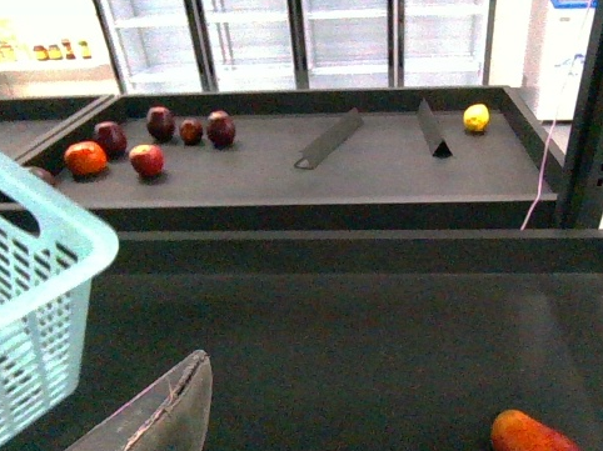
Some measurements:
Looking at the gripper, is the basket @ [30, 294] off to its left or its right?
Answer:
left
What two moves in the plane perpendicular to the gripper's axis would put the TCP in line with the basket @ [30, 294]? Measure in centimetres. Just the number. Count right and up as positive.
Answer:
[-24.7, -12.2]
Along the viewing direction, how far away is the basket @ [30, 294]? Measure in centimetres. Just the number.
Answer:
34.3
